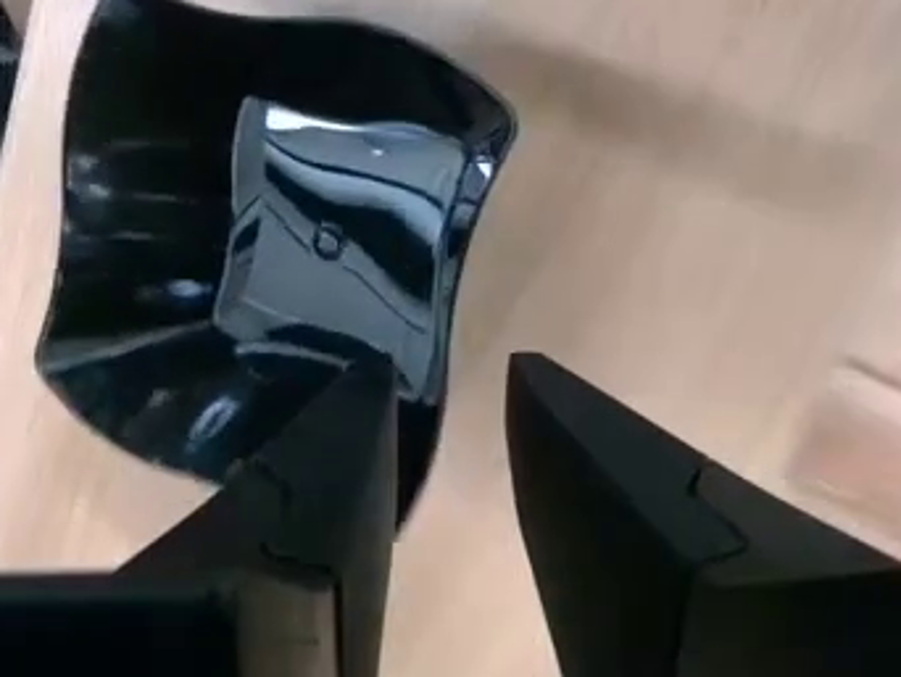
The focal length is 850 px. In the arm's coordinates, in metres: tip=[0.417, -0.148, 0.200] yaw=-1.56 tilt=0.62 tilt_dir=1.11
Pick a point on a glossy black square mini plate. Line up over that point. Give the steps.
Glossy black square mini plate: at (285, 264)
Spot straight below the gripper: (589, 318)
Offset right in the picture ≈ -0.046 m
Offset up in the picture ≈ 0.010 m
Picture right, in the arm's axes = (cos(yaw), sin(yaw)) = (cos(-1.56), sin(-1.56)) = (0.011, -1.000)
Picture up, in the arm's axes = (-sin(yaw), cos(yaw)) = (1.000, 0.011)
Move = offset right × picture right + offset up × picture up = -0.046 × (0.011, -1.000) + 0.010 × (1.000, 0.011) = (0.009, 0.046) m
Goal = tip + move = (0.417, -0.148) + (0.009, 0.046) = (0.426, -0.102) m
Length of the move = √(0.009² + 0.046²) = 0.047 m
Lined up before moving (within 0.02 m)? 0.047 ≥ 0.02, so no
